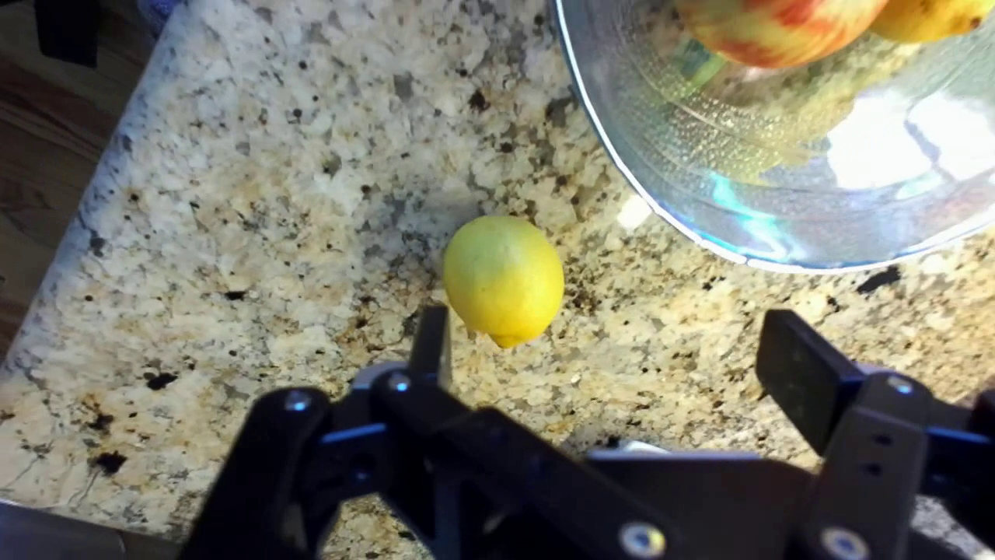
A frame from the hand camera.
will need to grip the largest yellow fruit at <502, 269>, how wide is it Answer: 6.2 cm.
